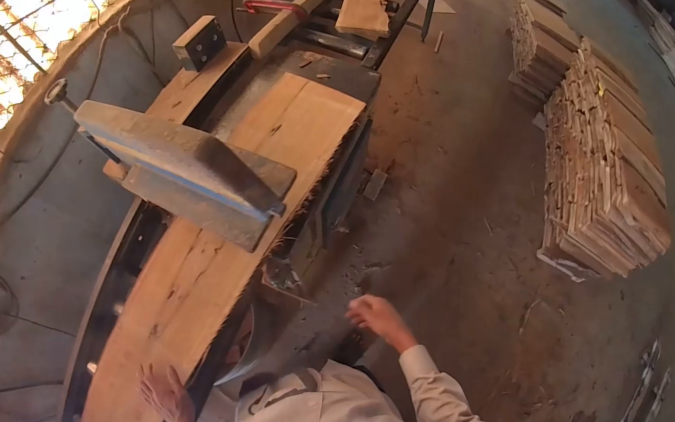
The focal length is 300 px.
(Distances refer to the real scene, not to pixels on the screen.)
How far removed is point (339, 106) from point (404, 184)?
1059mm

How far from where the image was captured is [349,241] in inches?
65.77

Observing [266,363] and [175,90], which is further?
[266,363]

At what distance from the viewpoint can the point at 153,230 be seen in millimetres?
768

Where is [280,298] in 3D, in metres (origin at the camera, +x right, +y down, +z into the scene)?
(-0.256, 0.397, 1.323)

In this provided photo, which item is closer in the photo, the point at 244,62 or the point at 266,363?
the point at 244,62

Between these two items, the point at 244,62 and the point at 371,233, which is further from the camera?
the point at 371,233

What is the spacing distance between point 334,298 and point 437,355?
681 millimetres

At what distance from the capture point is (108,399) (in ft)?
1.556

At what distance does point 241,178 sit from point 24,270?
1071mm

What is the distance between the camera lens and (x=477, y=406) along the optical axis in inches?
51.74

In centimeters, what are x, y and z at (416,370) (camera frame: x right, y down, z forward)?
(15.9, 29.2, 50.1)

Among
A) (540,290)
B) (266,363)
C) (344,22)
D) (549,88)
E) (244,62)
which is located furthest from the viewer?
(549,88)

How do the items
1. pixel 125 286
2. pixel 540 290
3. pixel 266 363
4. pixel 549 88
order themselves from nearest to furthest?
pixel 125 286 < pixel 266 363 < pixel 540 290 < pixel 549 88

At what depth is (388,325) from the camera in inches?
22.92

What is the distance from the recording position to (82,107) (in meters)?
0.448

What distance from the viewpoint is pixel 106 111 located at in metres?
0.433

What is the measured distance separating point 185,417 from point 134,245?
20.20 inches

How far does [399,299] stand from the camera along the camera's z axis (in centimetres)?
155.8

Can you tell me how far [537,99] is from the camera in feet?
6.694

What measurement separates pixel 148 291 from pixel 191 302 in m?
0.126

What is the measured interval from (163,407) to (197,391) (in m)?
0.122

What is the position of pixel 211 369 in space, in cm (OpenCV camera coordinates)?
(-28.4, 35.7, 57.7)
